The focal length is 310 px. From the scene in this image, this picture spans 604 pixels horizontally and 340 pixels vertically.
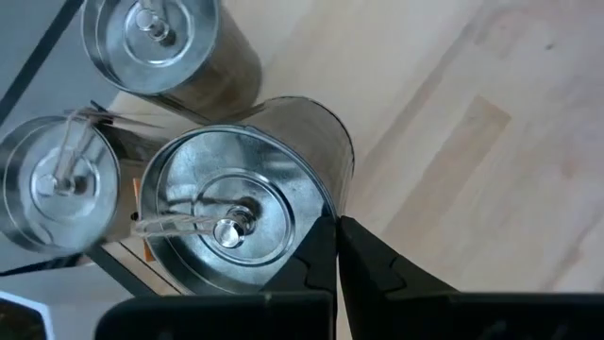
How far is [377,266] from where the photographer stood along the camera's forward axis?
0.224 feet

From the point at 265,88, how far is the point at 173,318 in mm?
220

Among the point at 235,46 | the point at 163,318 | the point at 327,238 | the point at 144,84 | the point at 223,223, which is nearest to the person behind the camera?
the point at 163,318

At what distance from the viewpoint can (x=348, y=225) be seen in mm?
96

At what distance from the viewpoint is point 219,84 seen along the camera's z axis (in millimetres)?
182

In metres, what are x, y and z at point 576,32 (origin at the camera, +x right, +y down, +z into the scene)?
(0.321, -0.166, 0.358)

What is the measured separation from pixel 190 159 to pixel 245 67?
0.366 ft

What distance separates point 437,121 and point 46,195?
37.1cm

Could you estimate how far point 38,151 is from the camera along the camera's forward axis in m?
0.161

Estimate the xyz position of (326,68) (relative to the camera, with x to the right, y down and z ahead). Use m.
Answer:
(0.017, -0.080, 0.234)

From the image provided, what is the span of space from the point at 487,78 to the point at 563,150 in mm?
121

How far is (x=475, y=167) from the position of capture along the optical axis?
14.31 inches

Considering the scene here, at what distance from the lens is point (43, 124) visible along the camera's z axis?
0.524 feet

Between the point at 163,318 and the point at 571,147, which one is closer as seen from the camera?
the point at 163,318

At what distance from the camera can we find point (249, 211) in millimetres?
110

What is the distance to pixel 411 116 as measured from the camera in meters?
0.372

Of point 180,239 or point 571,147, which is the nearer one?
point 180,239

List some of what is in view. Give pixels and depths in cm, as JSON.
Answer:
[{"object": "silvery metal holder", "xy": [236, 212], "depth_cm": 10.9}]
